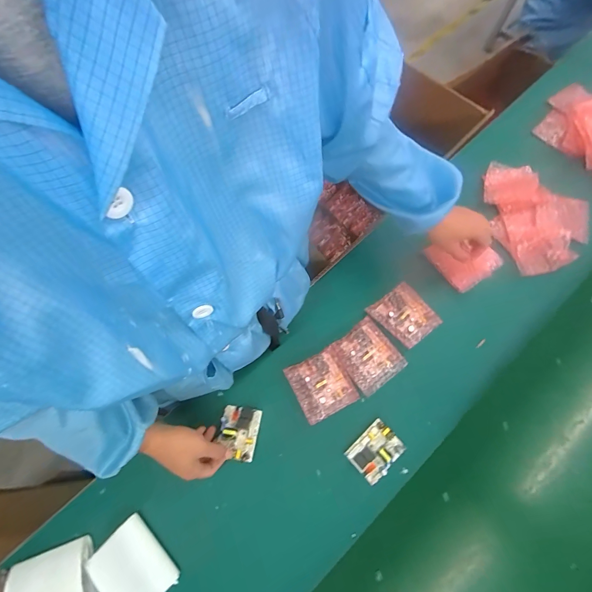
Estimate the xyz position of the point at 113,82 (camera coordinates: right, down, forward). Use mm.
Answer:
(-87, -102, 155)

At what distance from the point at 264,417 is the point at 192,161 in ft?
1.485

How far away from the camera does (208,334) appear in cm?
35.3

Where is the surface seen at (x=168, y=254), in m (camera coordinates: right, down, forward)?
(-0.096, -0.031, 0.243)

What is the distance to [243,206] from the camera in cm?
29.9

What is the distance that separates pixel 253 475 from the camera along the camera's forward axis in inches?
21.24

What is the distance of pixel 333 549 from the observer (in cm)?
49.2

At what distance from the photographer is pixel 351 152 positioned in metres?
0.381

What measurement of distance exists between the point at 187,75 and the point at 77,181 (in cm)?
9.3

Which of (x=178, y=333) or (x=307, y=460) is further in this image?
(x=307, y=460)

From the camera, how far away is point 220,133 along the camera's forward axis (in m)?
0.238

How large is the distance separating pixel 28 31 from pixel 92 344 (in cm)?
18.1

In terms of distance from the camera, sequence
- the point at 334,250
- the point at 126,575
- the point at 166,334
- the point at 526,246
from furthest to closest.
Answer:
the point at 334,250
the point at 526,246
the point at 126,575
the point at 166,334

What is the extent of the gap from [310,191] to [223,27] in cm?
13.3

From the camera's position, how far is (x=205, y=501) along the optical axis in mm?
527

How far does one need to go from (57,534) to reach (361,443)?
1.647ft

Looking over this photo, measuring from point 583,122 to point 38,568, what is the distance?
4.108 feet

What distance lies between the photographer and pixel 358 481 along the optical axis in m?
0.523

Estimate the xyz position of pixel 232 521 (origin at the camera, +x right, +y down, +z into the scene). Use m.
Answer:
(-0.102, 0.362, 0.519)

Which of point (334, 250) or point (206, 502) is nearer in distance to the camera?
point (206, 502)

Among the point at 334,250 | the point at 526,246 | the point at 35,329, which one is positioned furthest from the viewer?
the point at 334,250

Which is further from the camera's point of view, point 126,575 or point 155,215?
point 126,575

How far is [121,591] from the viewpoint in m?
0.490
